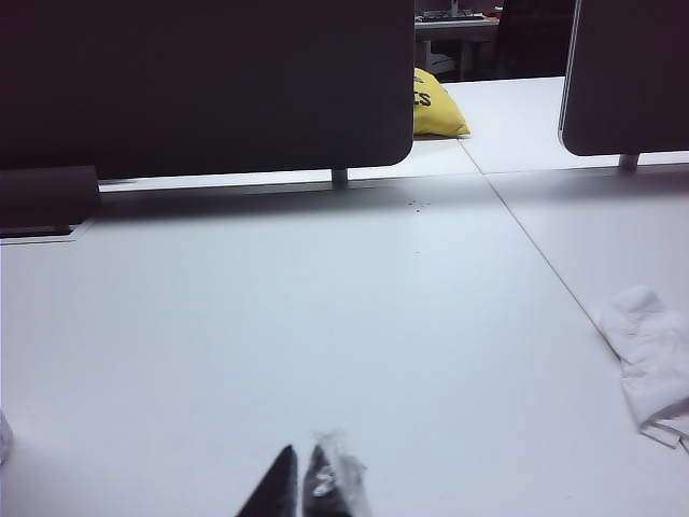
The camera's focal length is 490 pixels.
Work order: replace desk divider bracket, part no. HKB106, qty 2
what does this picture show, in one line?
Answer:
A white desk with dark partitions along the back, a yellow bag behind them and a crumpled white cloth or tissue on the right.
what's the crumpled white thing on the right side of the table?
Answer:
a cloth or paper tissue
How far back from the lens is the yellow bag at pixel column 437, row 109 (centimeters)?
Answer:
84
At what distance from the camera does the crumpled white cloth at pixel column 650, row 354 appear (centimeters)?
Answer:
33
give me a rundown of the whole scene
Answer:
A mostly empty white tabletop seen from the wrist camera, with the blurry dark gripper tips at the bottom edge. Dark divider panels stand across the back, and a yellow bag with black lettering shows through the gap between them. A crumpled white cloth or tissue lies on the right, and part of another desk is visible in the background.
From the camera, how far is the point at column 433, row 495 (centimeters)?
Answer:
26
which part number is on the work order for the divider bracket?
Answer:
HKB106
